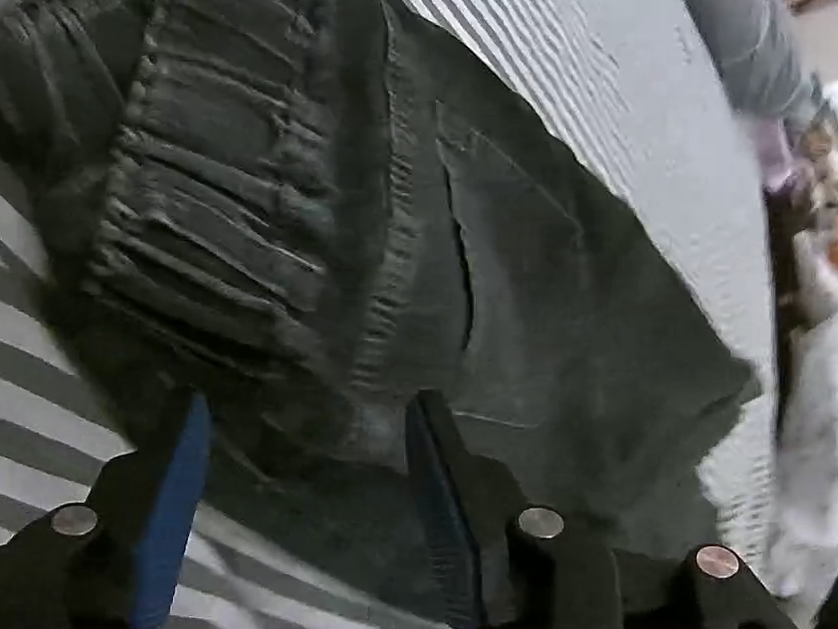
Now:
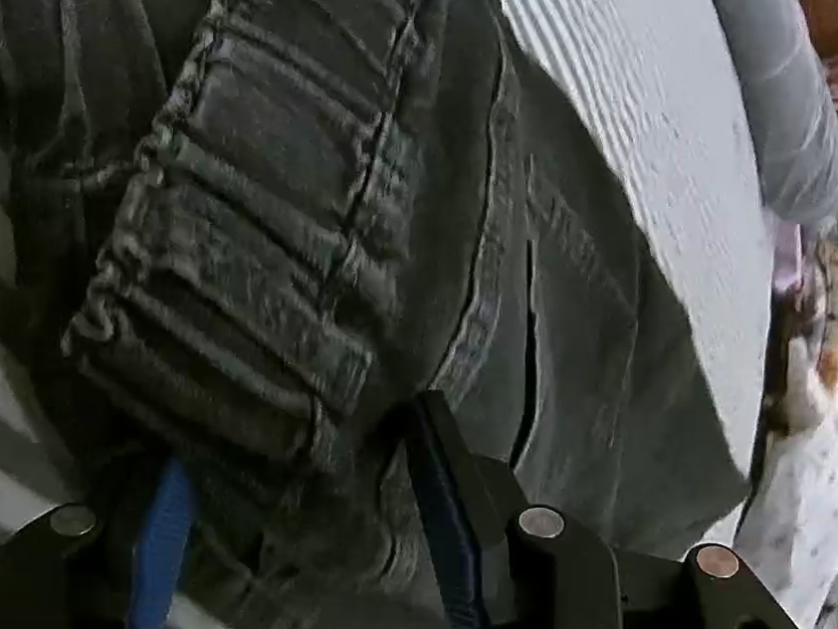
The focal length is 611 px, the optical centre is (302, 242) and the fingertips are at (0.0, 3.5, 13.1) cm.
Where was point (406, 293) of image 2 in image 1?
[342, 218]
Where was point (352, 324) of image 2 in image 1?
[300, 247]
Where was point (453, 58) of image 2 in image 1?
[346, 36]
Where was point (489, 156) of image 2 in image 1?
[387, 105]
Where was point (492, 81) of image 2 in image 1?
[381, 47]
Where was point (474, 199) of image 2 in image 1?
[379, 139]
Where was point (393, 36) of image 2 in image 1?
[289, 31]
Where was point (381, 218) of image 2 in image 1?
[305, 165]
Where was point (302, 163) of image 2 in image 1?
[234, 136]
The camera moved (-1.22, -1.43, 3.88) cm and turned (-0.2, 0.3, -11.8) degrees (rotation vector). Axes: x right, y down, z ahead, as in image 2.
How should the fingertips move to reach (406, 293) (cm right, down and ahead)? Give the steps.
In image 1: (342, 218)
Lens distortion: small
Without the rotation = (342, 218) rotated by (0.2, -0.3, 11.8) degrees = (343, 224)
Parallax in y = 224 - 293 = -69 px
Pixels from centre = 224 - 242 = -18 px
Depth = (focal length × move down - pixels from centre × move ahead) / parallax = (611 × (-1.43) - (-18) × 3.88) / (-69) = (-873.73 - (-69.84)) / (-69) = -803.89 / (-69) = 11.7 cm
Right of the camera = (x - centre x) × depth / focal length = (406 - 302) × 11.7 / 611 = 2.0 cm
Down from the camera = (y - centre y) × depth / focal length = (293 - 242) × 11.7 / 611 = 1.0 cm
Offset = (right, down, depth) - fingertips = (2.0, 1.0, 11.7) - (0.0, 3.5, 13.1) = (2.0, -2.5, -1.4) cm
Would closing now pinch that exact spot? no
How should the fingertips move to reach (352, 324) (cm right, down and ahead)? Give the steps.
In image 1: (300, 247)
Lens distortion: small
Without the rotation = (300, 247) rotated by (0.2, -0.3, 11.8) degrees = (296, 244)
Parallax in y = 244 - 324 = -80 px
Pixels from centre = 244 - 242 = 2 px
Depth = (focal length × move down - pixels from centre × move ahead) / parallax = (611 × (-1.43) - 2 × 3.88) / (-80) = (-873.73 - 7.76) / (-80) = -881.49 / (-80) = 11.0 cm
Right of the camera = (x - centre x) × depth / focal length = (352 - 302) × 11.0 / 611 = 0.9 cm
Down from the camera = (y - centre y) × depth / focal length = (324 - 242) × 11.0 / 611 = 1.5 cm
Offset = (right, down, depth) - fingertips = (0.9, 1.5, 11.0) - (0.0, 3.5, 13.1) = (0.9, -2.0, -2.1) cm
Would closing now pinch that exact spot? no
